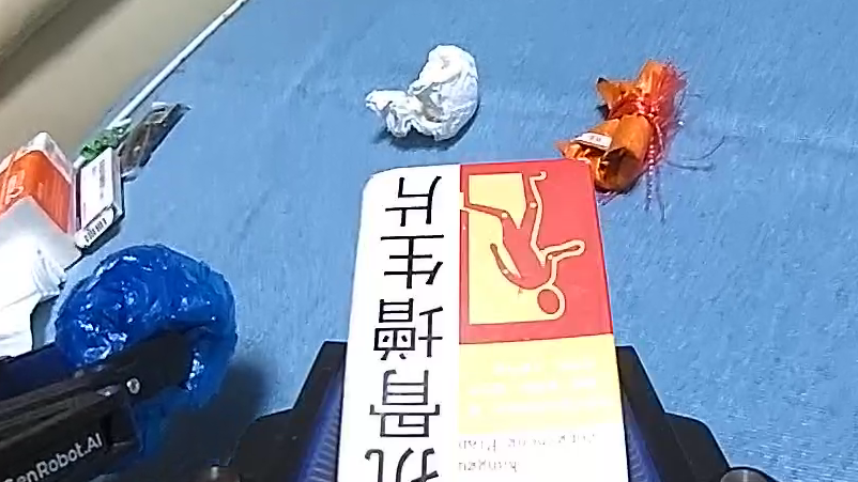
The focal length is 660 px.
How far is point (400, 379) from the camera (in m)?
0.101
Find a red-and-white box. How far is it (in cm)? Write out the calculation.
Position in the image: (479, 413)
Endpoints: (344, 386), (617, 372)
Size in pixels = sqrt((617 - 344)^2 + (386 - 372)^2) = 273 px
Real size ≈ 4.3 cm
Distance from the camera = focal length * real size / size in pixels = 660 * 4.3 / 273 = 10.4 cm
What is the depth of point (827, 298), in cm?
22.3
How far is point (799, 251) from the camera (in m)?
0.243
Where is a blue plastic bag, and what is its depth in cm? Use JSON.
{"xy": [140, 292], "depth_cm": 20.9}
